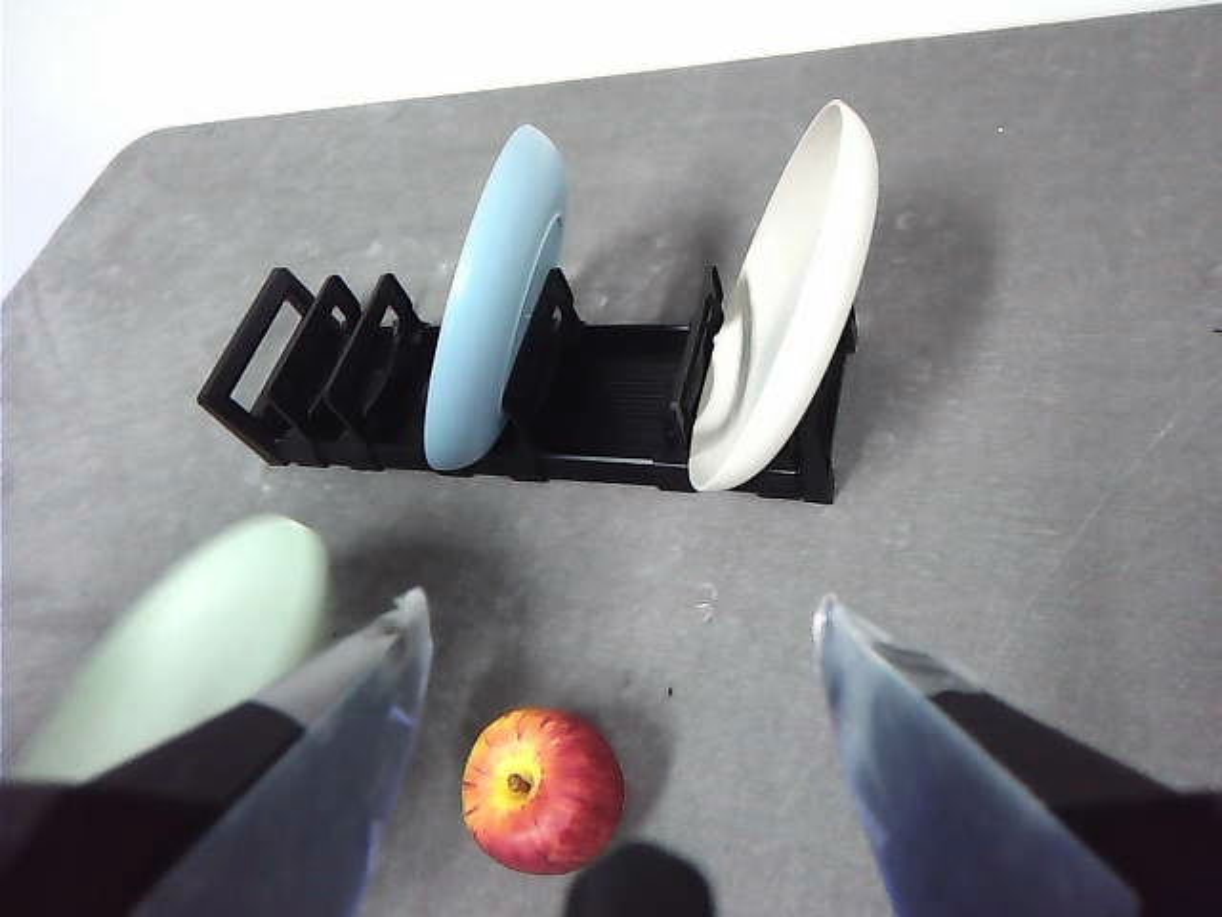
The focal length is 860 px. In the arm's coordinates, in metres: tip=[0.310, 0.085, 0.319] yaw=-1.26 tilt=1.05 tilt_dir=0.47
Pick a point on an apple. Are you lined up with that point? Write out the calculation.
Apple: at (545, 788)
Where the gripper would land, going straight down: below the image
Gap right in the image: about -0.097 m
Gap up in the image: about 0.053 m
Image right, in the arm's axes = (cos(yaw), sin(yaw)) = (cos(-1.26), sin(-1.26)) = (0.306, -0.952)
Image up, in the arm's axes = (-sin(yaw), cos(yaw)) = (0.952, 0.306)
Move = gap right * image right + gap up * image up = -0.097 * (0.306, -0.952) + 0.053 * (0.952, 0.306) = (0.021, 0.109) m
Target = tip + move = (0.310, 0.085) + (0.021, 0.109) = (0.331, 0.194) m
Length of the move = sqrt(0.021^2 + 0.109^2) = 0.111 m
Lined up (within 0.02 m)? 0.111 >= 0.02, so no
